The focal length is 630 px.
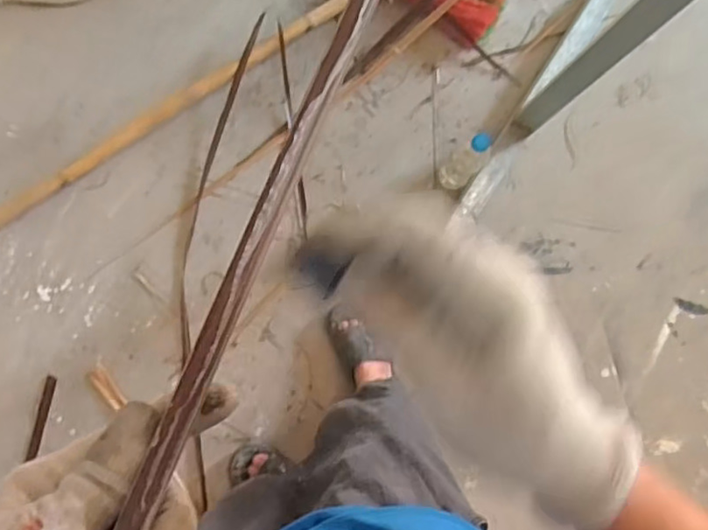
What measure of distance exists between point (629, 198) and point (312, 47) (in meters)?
0.723

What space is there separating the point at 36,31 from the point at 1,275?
18.36 inches

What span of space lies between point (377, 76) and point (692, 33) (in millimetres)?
673

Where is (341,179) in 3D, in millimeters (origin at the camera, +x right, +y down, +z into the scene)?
(-24, -172, 1269)

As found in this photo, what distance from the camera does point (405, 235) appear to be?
20.9 centimetres

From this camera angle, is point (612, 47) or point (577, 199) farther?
point (577, 199)

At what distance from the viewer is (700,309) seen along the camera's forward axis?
1.305m

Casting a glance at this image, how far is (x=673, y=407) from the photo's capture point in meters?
1.269

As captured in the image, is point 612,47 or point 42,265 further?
point 42,265

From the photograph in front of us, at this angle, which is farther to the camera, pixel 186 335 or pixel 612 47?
pixel 186 335

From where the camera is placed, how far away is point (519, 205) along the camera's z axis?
1.294m

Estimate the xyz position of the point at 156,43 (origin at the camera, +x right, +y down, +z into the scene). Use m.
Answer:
(-0.386, -0.434, 1.254)

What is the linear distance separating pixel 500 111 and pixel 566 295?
16.33 inches

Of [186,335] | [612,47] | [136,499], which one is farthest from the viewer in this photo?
[186,335]

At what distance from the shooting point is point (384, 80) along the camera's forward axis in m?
1.290

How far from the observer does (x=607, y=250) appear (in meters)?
1.298

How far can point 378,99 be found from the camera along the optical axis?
1291mm

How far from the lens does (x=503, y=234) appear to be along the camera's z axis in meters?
1.289

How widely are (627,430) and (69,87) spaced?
4.085 ft

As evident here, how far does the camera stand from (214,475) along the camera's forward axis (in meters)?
1.152

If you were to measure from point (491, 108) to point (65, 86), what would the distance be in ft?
2.767

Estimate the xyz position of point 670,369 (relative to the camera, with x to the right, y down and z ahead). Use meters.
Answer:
(0.663, 0.219, 1.278)

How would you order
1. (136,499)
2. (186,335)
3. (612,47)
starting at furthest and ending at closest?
1. (186,335)
2. (612,47)
3. (136,499)
